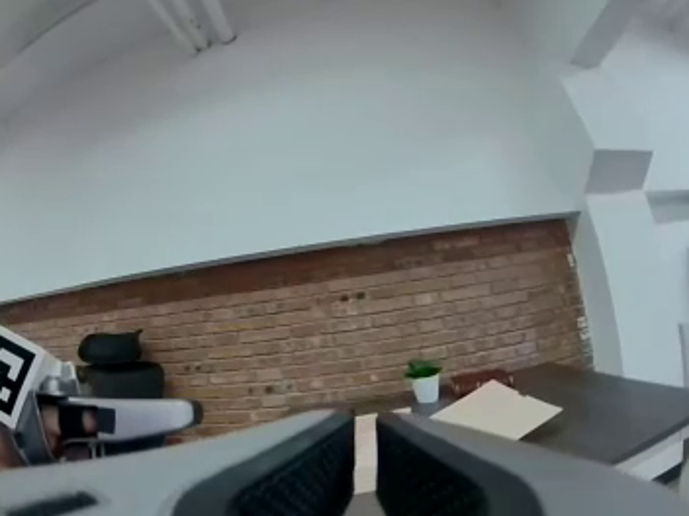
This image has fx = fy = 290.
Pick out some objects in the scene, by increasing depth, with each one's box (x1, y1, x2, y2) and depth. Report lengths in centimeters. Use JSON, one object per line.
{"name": "beige cardboard sheet", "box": [433, 381, 562, 440], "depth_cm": 73.1}
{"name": "green potted plant", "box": [405, 360, 440, 405], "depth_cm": 104.8}
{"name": "black office chair", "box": [78, 330, 166, 457], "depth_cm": 106.3}

